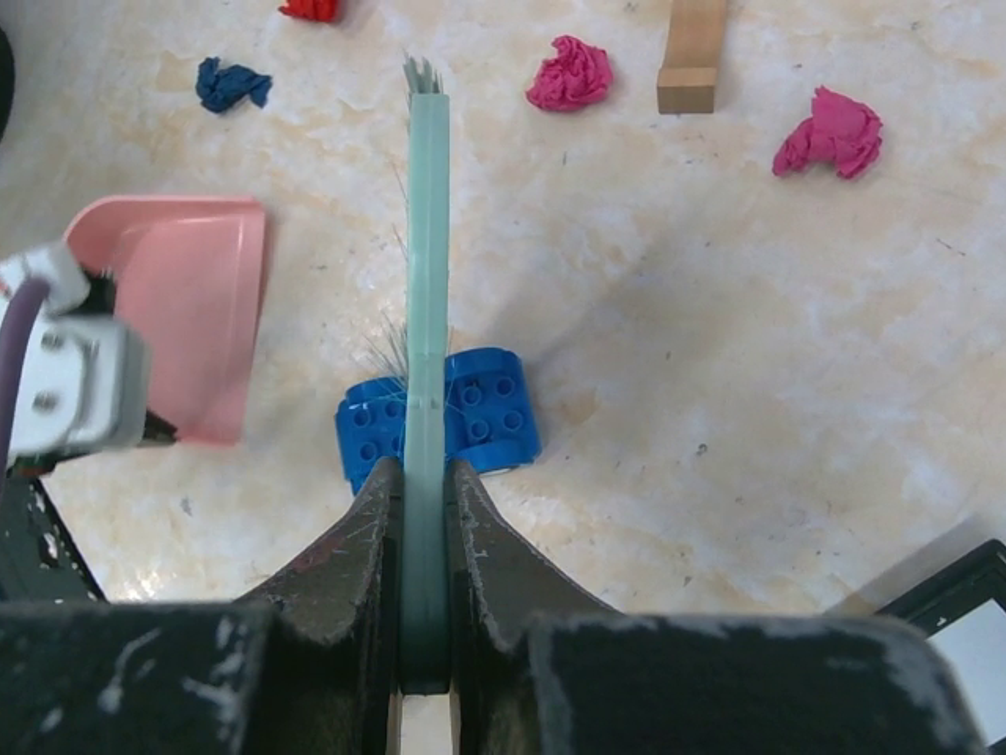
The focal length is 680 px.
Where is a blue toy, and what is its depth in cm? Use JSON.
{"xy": [491, 439], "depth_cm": 31.1}
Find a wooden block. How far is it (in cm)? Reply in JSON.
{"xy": [695, 38], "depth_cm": 31.6}
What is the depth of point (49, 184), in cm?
47.4
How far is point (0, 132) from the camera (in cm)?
49.9
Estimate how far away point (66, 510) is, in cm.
42.2
